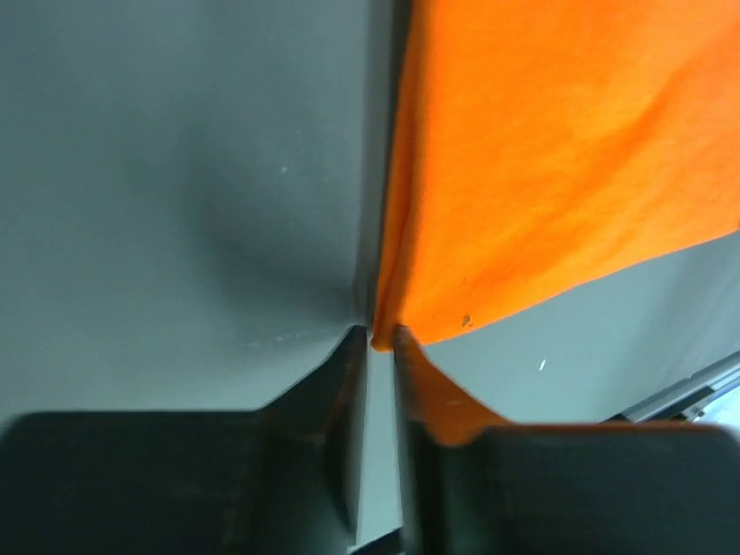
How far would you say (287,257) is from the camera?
0.124 m

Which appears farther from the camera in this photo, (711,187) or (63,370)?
(711,187)

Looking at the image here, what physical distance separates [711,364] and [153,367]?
625 mm

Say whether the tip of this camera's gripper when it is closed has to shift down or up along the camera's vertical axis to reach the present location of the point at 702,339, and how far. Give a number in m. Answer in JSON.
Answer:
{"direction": "down", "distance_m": 0.038}

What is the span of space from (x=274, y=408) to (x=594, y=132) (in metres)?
0.130

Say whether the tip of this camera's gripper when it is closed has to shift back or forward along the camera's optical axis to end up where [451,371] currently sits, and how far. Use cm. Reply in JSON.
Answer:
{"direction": "forward", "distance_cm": 5.8}

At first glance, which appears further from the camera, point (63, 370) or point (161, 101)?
point (63, 370)

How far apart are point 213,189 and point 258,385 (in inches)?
2.80

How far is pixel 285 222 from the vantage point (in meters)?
0.117

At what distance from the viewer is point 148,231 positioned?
0.100m

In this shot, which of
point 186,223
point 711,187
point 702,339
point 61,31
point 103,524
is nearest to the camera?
point 103,524

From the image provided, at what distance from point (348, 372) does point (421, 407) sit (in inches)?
1.00

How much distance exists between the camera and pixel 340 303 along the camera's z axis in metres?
0.145

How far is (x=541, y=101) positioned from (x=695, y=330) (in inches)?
14.14

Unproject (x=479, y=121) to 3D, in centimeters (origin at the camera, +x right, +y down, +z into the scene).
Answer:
(2.7, -4.1, 11.8)

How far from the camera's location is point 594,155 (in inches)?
6.00

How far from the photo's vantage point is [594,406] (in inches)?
14.17

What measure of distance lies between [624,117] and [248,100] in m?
0.123

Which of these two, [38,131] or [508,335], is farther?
[508,335]

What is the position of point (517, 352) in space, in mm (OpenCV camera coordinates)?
(72, 38, 231)

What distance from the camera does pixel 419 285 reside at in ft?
0.465

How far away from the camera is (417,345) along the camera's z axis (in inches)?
4.89

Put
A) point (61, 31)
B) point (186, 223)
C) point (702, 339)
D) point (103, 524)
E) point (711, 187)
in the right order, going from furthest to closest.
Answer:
point (702, 339) > point (711, 187) > point (186, 223) > point (61, 31) > point (103, 524)

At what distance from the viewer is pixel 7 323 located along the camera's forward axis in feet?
0.315

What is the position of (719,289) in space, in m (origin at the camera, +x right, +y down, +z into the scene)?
(0.272, 0.009, 0.354)

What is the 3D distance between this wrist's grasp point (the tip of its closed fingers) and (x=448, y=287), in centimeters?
2.8

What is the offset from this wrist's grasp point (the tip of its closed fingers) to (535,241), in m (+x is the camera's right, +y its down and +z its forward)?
(0.056, -0.032, 0.012)
